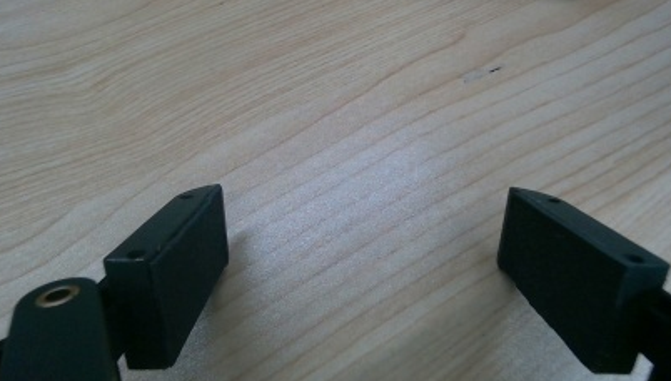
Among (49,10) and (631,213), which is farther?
(49,10)

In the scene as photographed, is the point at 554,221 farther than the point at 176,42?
No

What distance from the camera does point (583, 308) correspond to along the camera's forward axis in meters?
0.064

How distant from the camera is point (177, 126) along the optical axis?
125 millimetres

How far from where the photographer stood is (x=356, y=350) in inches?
3.71

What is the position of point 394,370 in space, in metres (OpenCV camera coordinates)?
(0.015, 0.045, 0.092)

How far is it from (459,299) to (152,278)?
0.255 ft

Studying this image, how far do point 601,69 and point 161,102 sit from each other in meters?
0.169

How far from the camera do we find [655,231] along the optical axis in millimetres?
111

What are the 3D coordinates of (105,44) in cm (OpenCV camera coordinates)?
(-9.2, -5.8, 14.2)

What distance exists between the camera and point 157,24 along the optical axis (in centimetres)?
14.8

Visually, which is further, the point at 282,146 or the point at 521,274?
the point at 282,146

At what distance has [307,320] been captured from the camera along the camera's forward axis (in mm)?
97

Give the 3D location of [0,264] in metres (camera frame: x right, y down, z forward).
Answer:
(-0.096, 0.021, 0.101)

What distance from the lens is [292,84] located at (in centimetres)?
13.5

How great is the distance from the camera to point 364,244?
107 millimetres

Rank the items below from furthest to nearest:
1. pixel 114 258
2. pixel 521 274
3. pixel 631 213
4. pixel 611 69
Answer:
1. pixel 611 69
2. pixel 631 213
3. pixel 521 274
4. pixel 114 258

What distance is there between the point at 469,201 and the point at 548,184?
27mm

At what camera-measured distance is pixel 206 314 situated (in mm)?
97

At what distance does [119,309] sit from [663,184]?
15.6 centimetres

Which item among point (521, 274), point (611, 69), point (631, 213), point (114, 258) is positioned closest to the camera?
point (114, 258)

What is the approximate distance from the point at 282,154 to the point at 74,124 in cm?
7.5

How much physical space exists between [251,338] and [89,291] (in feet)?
0.149
